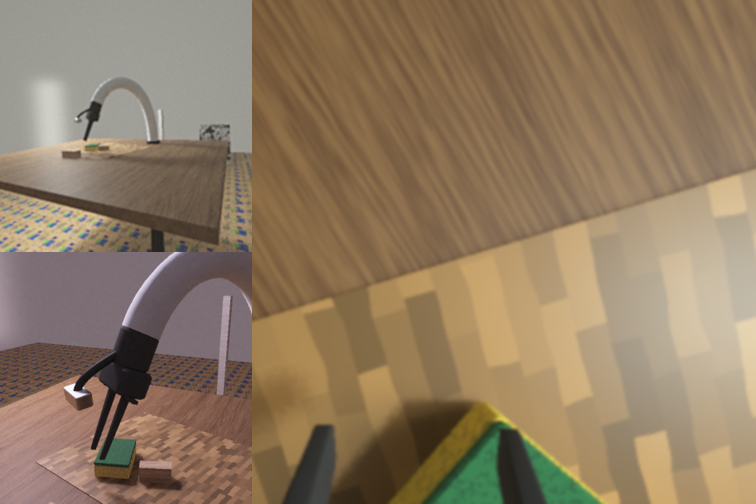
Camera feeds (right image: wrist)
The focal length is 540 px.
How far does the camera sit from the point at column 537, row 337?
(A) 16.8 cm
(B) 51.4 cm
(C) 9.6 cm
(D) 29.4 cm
(A)
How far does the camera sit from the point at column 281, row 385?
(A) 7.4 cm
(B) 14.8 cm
(B)
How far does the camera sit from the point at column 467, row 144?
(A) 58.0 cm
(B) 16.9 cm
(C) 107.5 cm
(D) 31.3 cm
(B)
